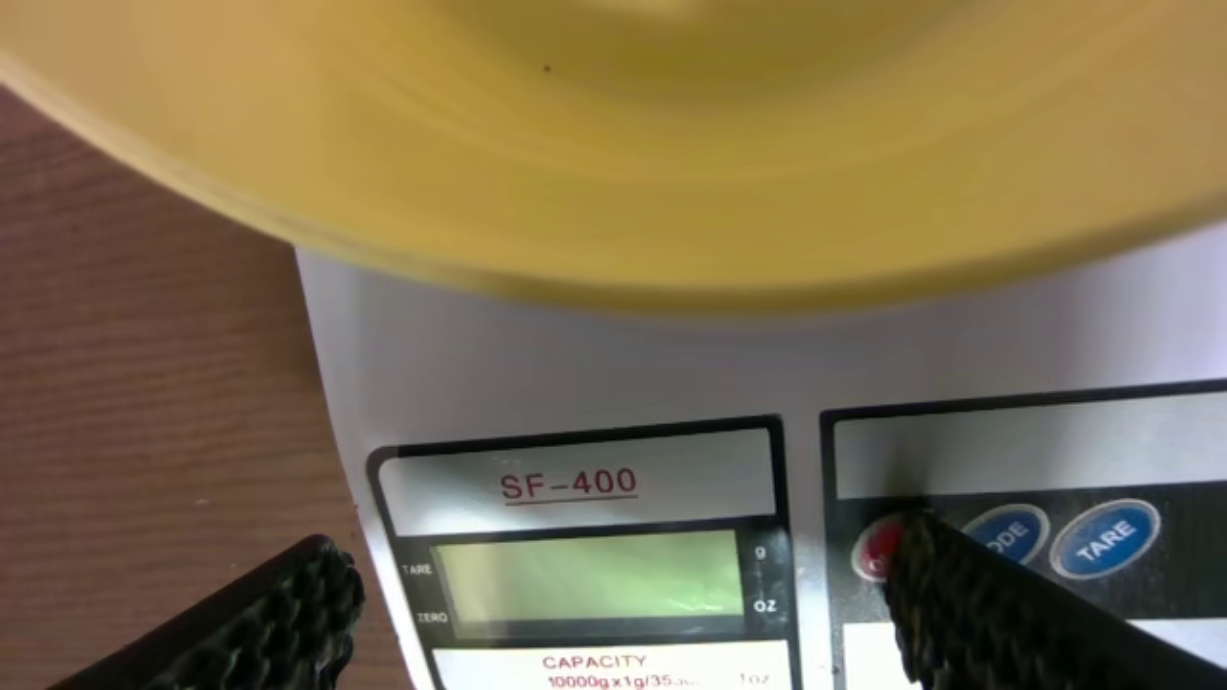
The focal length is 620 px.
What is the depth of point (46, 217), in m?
0.130
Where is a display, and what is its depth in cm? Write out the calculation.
Location: (641, 575)
Endpoints: (444, 588), (738, 578)
Size in pixels = √((738 − 444)² + (588 − 578)²) = 294 px
Real size ≈ 5.1 cm
Distance from the camera = focal length × real size / size in pixels = 620 × 5.1 / 294 = 10.8 cm
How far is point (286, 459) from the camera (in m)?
0.132
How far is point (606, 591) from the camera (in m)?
0.106
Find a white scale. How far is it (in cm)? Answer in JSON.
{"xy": [585, 447], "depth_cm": 9.8}
